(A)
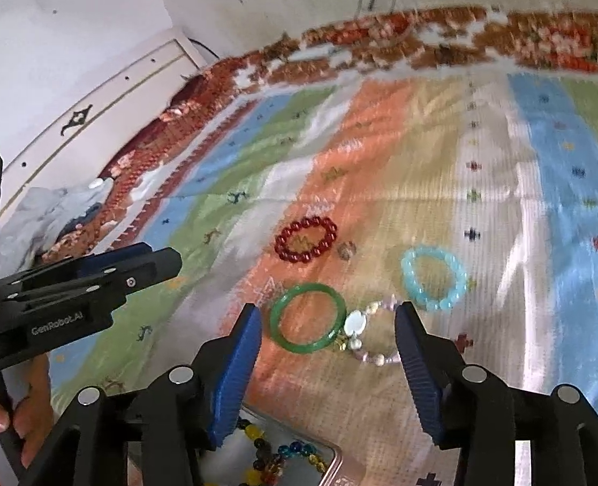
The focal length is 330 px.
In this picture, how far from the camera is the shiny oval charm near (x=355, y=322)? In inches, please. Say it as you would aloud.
Eleven inches.

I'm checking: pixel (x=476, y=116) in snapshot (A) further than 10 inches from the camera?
Yes.

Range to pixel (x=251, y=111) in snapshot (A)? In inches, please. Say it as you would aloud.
Thirty-one inches.

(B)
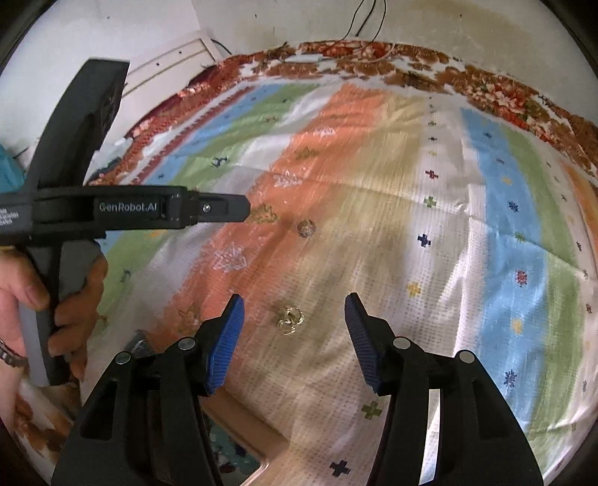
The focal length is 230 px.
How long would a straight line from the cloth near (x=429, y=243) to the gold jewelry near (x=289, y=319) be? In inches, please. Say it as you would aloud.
Seven inches.

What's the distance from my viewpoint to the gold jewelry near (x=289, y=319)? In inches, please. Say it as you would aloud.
Eight inches.

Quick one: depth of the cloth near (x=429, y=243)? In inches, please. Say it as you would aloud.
Nine inches.

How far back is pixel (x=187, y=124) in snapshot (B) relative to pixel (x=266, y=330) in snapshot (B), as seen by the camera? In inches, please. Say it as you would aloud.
Thirteen inches.

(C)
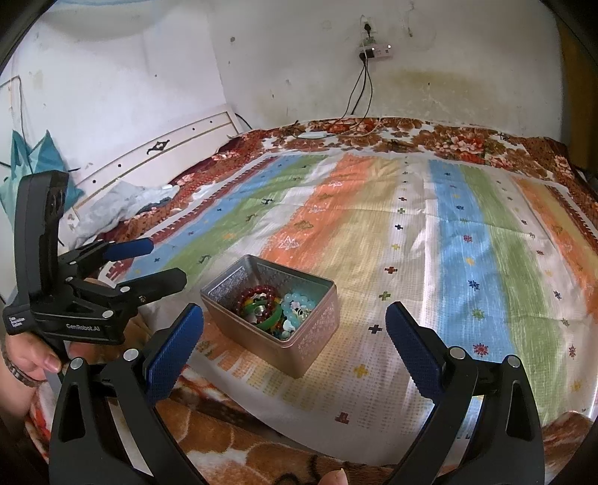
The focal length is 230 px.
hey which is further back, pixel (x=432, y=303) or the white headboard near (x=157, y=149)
The white headboard near (x=157, y=149).

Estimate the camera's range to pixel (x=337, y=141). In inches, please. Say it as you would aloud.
Thirty-eight inches.

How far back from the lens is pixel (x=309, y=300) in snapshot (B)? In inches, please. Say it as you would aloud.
Eight inches.

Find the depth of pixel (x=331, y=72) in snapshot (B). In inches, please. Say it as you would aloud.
Twenty-three inches.

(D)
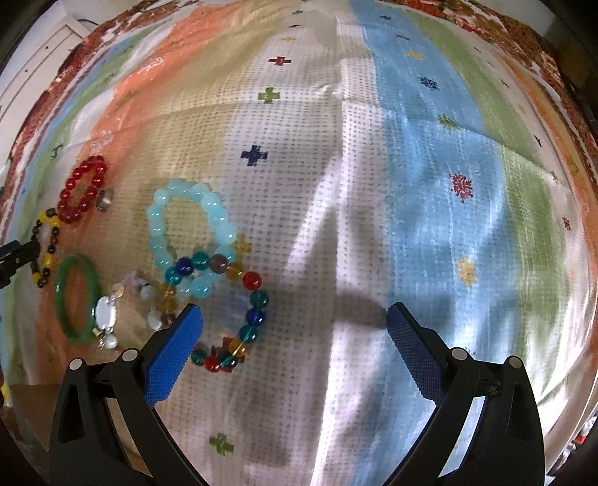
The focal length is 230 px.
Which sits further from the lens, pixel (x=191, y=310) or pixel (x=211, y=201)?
Pixel (x=211, y=201).

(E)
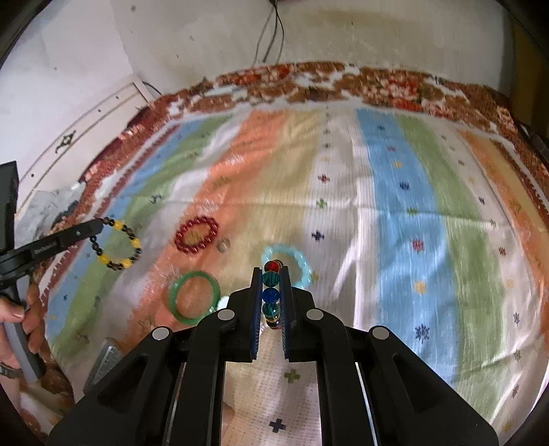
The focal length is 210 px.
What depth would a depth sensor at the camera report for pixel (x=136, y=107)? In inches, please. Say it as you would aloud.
Thirty-five inches.

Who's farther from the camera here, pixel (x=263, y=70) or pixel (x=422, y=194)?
Pixel (x=263, y=70).

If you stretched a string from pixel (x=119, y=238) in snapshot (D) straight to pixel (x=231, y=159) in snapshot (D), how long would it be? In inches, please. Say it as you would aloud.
Four inches.

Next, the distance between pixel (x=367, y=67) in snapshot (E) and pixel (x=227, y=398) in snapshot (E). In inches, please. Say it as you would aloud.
Forty-two inches.

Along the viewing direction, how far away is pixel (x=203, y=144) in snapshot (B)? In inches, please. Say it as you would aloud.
Seventeen inches.

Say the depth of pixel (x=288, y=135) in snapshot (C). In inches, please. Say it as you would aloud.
Forty-five inches.

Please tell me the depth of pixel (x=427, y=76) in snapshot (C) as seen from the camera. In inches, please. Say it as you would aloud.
Thirty inches.

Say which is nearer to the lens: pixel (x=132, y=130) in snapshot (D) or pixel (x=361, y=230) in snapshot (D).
Pixel (x=361, y=230) in snapshot (D).

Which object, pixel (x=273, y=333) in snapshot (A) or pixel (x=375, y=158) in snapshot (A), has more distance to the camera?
Pixel (x=375, y=158) in snapshot (A).

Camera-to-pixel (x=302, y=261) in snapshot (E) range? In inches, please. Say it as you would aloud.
Ten inches.

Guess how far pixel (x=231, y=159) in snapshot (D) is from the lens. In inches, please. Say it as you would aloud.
Five inches.

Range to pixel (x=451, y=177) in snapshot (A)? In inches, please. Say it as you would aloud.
Fourteen inches.

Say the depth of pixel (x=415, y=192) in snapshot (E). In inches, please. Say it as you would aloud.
Twelve inches.

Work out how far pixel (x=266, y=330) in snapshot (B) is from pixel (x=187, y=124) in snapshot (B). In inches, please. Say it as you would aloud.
Twenty-four inches.

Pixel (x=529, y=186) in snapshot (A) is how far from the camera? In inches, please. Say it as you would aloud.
Twelve inches.

